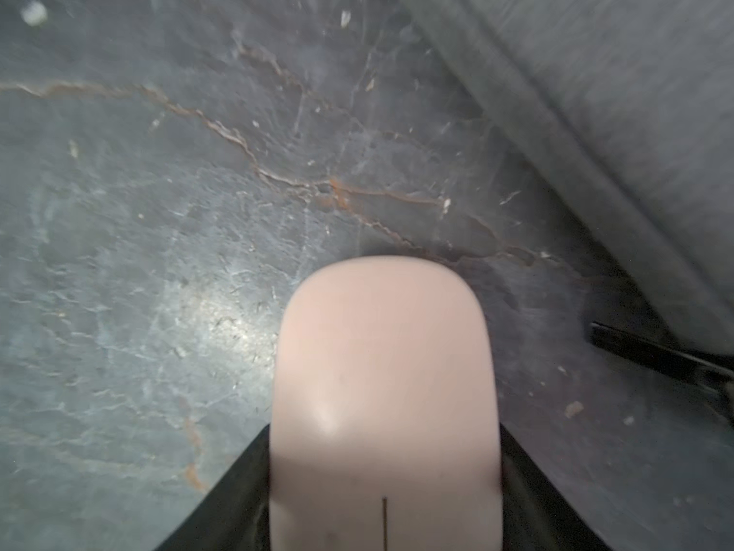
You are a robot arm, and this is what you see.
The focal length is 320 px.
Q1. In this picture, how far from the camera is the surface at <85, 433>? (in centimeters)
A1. 11.9 centimeters

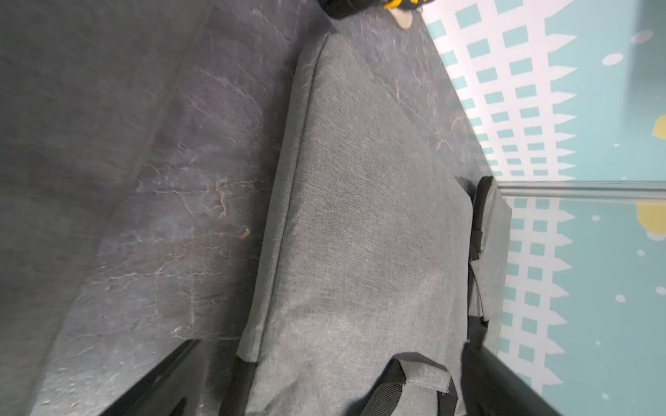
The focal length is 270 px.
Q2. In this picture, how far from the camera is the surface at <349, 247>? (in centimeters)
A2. 19.1 centimeters

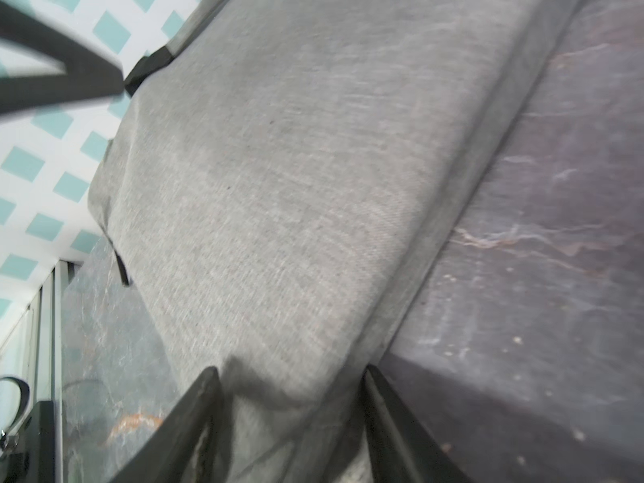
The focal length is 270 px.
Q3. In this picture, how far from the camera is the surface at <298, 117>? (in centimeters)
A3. 11.7 centimeters

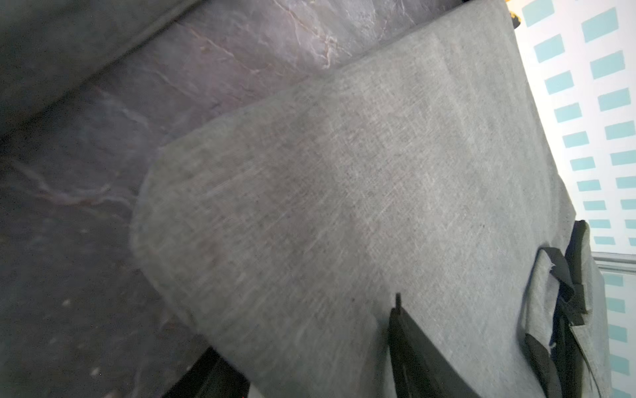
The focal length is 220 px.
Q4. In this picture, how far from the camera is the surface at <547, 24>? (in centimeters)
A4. 34.0 centimeters

